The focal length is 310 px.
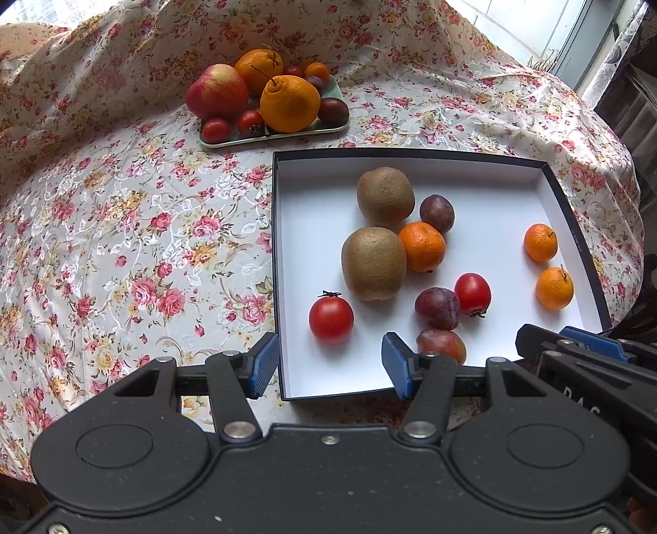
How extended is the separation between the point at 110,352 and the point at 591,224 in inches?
23.22

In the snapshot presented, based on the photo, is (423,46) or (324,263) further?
(423,46)

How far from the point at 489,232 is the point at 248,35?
39.6 cm

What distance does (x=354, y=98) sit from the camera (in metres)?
0.380

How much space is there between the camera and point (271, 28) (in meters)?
0.320

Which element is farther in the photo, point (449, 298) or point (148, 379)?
point (449, 298)

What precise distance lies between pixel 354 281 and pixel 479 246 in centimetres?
14.5

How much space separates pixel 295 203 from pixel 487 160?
0.701 feet

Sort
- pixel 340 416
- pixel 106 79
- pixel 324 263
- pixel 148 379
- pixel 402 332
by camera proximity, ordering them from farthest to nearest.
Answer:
pixel 106 79, pixel 324 263, pixel 402 332, pixel 340 416, pixel 148 379

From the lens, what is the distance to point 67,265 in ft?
0.811

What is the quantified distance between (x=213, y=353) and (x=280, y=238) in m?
0.113

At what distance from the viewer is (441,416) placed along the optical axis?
2.51 inches

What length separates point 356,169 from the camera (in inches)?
11.63

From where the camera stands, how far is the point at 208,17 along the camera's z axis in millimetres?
280

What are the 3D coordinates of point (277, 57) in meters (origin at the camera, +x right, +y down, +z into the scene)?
(-0.071, -0.275, 0.329)

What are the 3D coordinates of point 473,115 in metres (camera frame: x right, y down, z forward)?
(0.201, -0.216, 0.363)

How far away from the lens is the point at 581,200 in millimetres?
328

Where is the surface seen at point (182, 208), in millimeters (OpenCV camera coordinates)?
(-152, -60, 284)

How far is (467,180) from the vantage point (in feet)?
1.034

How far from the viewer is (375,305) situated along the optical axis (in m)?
0.251

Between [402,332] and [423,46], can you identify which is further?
[423,46]

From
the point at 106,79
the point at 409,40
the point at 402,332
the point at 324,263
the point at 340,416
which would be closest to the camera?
the point at 340,416

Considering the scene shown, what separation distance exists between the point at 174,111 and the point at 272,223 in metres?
0.285
